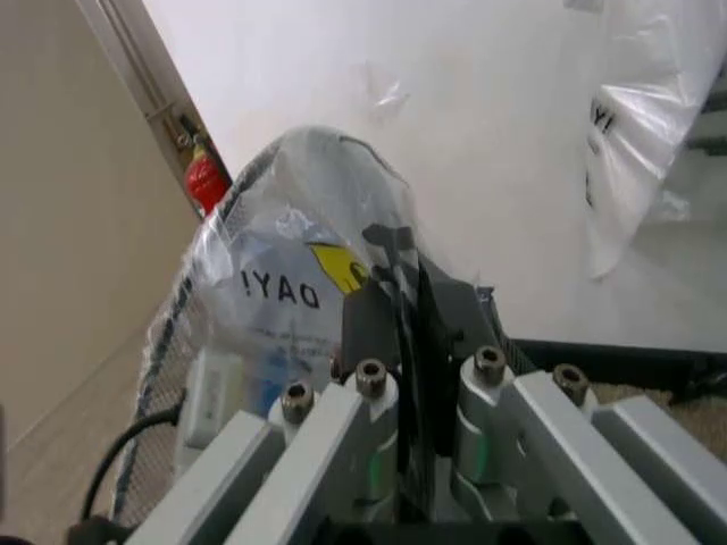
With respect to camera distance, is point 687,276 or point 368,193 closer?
point 368,193

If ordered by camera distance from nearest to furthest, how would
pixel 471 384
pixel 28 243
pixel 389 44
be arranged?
1. pixel 471 384
2. pixel 389 44
3. pixel 28 243

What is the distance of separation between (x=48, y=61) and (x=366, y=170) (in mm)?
2421

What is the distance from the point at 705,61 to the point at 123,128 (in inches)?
97.26

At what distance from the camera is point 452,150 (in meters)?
0.490

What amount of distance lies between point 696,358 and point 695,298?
0.209 ft

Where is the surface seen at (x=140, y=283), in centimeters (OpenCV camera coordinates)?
(-125.9, 2.9, 214.2)

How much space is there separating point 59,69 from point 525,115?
2.334m

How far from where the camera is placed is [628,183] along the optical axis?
0.333m

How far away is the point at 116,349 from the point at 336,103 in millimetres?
2016

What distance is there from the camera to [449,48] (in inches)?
16.92

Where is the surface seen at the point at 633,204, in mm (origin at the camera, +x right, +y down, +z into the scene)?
(249, -49, 330)

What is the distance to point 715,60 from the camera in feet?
0.848

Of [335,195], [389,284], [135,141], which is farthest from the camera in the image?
[135,141]

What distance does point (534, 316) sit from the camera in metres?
0.543

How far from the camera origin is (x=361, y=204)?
138mm

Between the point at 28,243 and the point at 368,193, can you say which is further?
the point at 28,243

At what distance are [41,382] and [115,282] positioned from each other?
19.00 inches

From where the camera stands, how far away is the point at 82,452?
1.407 meters

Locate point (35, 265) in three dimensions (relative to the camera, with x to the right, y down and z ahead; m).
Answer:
(-1.566, -0.043, 1.795)

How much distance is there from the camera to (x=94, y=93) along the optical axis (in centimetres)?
199.4

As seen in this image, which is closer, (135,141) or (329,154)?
(329,154)

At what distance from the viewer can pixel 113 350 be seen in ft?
6.660
